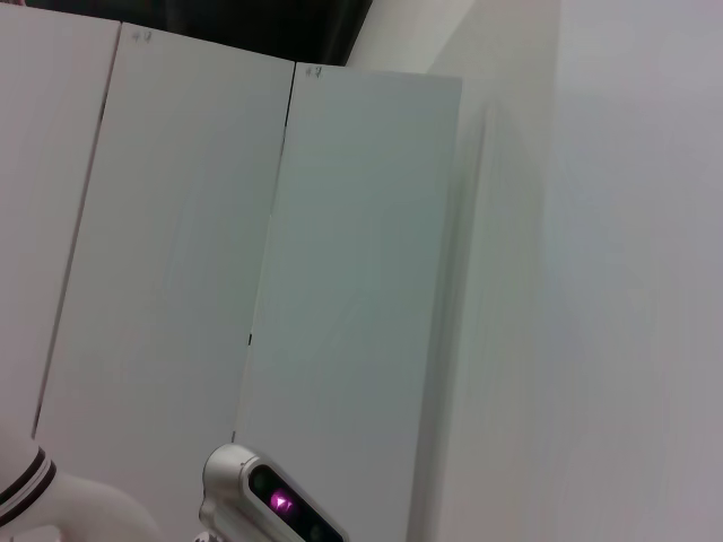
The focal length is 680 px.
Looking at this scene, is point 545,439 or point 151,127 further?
point 151,127

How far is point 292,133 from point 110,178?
0.40 meters

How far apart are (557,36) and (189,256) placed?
2.788 ft

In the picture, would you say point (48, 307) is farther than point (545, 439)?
Yes

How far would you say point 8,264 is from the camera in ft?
4.65

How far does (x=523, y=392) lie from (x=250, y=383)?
651 mm

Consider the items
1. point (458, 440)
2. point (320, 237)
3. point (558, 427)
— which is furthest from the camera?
point (320, 237)

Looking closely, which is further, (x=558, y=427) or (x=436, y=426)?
(x=436, y=426)

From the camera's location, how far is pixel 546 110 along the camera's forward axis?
3.311 ft

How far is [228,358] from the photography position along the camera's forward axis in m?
1.43

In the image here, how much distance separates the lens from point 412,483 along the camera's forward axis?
1360 mm

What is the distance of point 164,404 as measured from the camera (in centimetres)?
140.7

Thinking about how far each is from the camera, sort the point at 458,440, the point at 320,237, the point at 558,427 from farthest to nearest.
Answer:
the point at 320,237 > the point at 458,440 > the point at 558,427

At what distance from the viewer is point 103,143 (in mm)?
1468

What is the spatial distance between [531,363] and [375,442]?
55.4 centimetres

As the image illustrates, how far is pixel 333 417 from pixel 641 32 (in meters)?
0.92

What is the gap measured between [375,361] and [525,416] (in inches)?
20.64

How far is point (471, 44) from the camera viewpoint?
4.745 feet

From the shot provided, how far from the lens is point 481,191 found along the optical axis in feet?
4.06

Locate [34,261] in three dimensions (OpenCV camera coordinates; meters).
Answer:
(-0.690, -0.024, 1.424)

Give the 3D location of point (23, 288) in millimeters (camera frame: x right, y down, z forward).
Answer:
(-708, 32, 1414)

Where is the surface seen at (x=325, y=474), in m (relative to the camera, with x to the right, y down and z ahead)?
(-0.087, 0.409, 1.389)

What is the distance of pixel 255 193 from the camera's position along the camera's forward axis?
4.822 ft
